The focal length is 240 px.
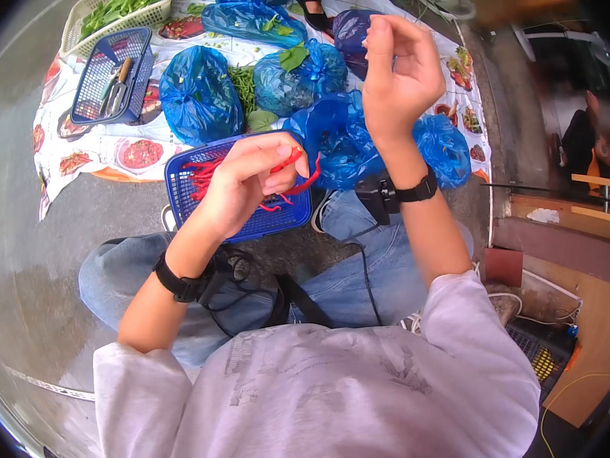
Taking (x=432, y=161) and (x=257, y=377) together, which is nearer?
(x=257, y=377)

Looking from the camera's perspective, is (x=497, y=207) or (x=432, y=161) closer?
(x=432, y=161)

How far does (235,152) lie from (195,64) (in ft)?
1.785

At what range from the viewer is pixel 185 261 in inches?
9.10

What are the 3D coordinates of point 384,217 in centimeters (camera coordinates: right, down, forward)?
(10.3, -1.5, 29.2)

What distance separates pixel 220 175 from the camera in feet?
0.649

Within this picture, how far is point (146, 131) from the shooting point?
0.586 m

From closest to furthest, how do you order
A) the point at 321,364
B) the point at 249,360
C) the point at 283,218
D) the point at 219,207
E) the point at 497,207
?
the point at 219,207 < the point at 321,364 < the point at 249,360 < the point at 283,218 < the point at 497,207

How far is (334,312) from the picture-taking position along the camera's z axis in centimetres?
45.2

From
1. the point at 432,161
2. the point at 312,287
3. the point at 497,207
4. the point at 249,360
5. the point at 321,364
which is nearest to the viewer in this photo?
the point at 321,364

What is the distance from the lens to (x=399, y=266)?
418 mm

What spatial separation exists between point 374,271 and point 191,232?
34.9 centimetres

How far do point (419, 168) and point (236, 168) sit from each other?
19.9cm

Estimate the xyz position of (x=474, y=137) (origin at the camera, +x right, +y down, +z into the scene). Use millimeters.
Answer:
(1027, -550, 1067)

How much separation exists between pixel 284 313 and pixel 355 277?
159mm

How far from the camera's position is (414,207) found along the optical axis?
26.9cm

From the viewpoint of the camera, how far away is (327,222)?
0.708 m

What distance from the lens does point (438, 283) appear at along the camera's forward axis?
0.911ft

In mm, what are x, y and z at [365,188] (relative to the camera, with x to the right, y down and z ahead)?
(71, -47, 264)

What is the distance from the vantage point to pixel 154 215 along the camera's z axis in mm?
648

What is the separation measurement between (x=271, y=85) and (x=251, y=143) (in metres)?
0.513

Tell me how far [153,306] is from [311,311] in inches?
12.56

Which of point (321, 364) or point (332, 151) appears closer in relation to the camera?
point (321, 364)
